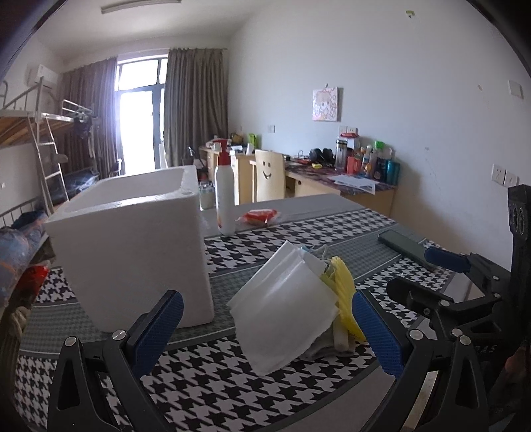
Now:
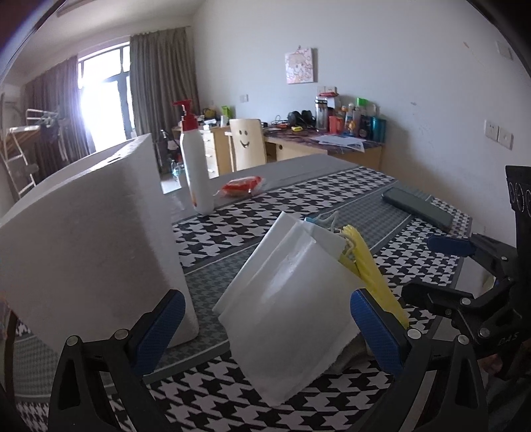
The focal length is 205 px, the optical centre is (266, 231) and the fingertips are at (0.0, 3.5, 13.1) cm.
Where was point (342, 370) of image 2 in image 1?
[314, 357]
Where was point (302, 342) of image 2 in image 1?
[287, 330]
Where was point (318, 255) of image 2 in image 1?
[305, 272]
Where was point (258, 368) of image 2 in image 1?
[253, 347]
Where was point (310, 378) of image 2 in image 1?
[289, 359]
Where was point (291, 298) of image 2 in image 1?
[283, 299]
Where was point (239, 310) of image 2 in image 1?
[245, 308]
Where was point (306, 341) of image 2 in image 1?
[290, 330]
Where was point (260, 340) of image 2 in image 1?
[258, 326]
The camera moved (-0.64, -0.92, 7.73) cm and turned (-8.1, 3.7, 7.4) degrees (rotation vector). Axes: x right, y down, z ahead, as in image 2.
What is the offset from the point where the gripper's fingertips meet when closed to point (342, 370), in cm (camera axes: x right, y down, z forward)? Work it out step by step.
Same point in image 1: (314, 357)
Lens distortion: too large to triangulate
Depth by eye: about 12.4 cm
Right of the camera: about 5.9 cm
Down from the camera: about 10.7 cm
From the fingertips = (right, down, depth) - fingertips = (5.9, 10.7, 12.4) - (0.0, 3.5, 13.1) = (5.9, 7.2, -0.7) cm
Between the fingers? no
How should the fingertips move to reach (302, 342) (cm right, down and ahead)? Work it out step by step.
Same point in image 1: (287, 330)
Lens distortion: noticeable, but triangulation still works here
With the camera's turn undone = (287, 330) rotated by (8.1, -3.7, -7.4) degrees = (283, 294)
Parallax in y = 294 - 342 = -48 px
Pixels from centre = 294 - 231 = 63 px
Depth = (focal length * move down - pixels from centre * move ahead) / parallax = (205 * (-0.92) - 63 * 7.73) / (-48) = (-188.6 - 486.99) / (-48) = -675.59 / (-48) = 14.1 cm
Right of the camera: about 2.8 cm
Down from the camera: about 8.6 cm
From the fingertips = (right, down, depth) - fingertips = (2.8, 8.6, 14.1) - (0.0, 3.5, 13.1) = (2.8, 5.1, 1.0) cm
Between the fingers? no
